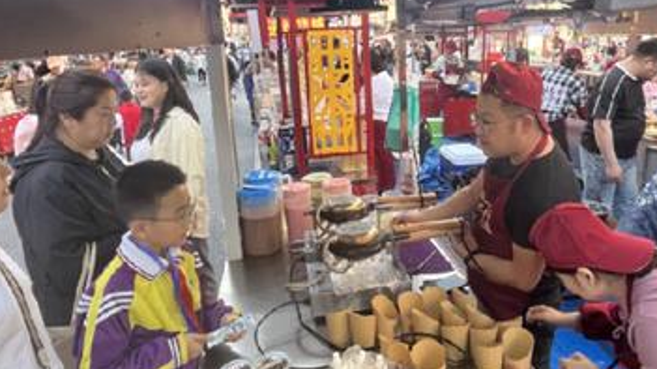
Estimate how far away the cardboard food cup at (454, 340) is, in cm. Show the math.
Edge pixels: (455, 324), (455, 362)
Real size ≈ 12.9 cm
Size in the image = 362 - 324 = 38 px
Focal length ≈ 500 px
Distance = focal length · real size / size in the image = 500 · 12.9 / 38 = 169.7 cm
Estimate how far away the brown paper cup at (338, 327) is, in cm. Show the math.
Edge pixels: (336, 311), (338, 348)
Real size ≈ 13.9 cm
Size in the image = √((338 - 336)² + (348 - 311)²) = 37 px
Distance = focal length · real size / size in the image = 500 · 13.9 / 37 = 187.8 cm
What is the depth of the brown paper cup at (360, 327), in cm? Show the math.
Edge pixels: (362, 311), (363, 348)
Real size ≈ 13.1 cm
Size in the image = √((363 - 362)² + (348 - 311)²) = 37 px
Distance = focal length · real size / size in the image = 500 · 13.1 / 37 = 177.0 cm
